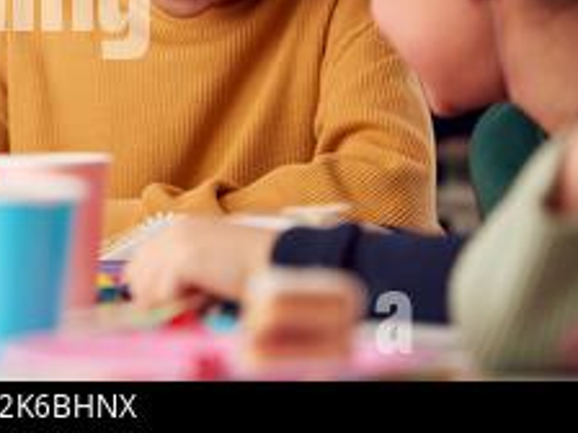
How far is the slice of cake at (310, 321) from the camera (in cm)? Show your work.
Opposite edges: (242, 312), (363, 312)
Real span ~ 6.9 cm
Span in pixels = 363 - 242 = 121 px
Focal length ~ 3890 px
Distance = focal length * real span / span in pixels = 3890 * 6.9 / 121 = 221.8 cm
